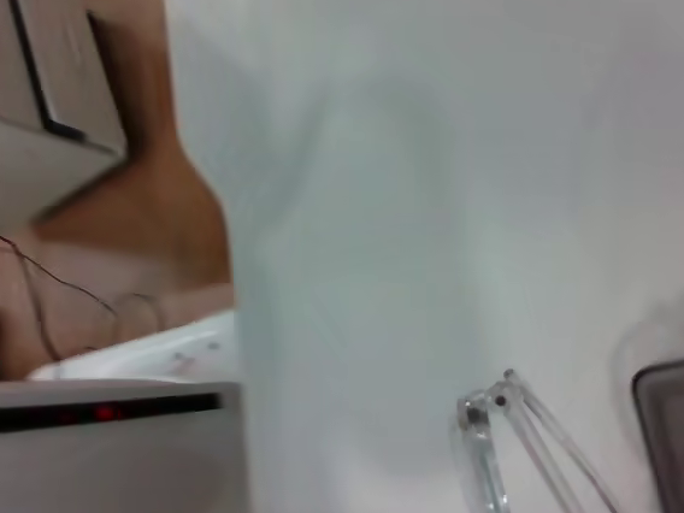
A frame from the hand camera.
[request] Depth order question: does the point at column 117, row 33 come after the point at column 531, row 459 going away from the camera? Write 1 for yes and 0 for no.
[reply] 1
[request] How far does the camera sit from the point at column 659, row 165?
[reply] approximately 28.7 cm
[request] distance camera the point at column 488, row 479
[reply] approximately 29.7 cm
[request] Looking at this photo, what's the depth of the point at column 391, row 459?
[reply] approximately 31.7 cm
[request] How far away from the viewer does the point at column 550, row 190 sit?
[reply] approximately 30.5 cm
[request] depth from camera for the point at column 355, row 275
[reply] approximately 33.9 cm
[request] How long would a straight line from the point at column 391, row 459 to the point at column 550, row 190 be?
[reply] approximately 13.4 cm
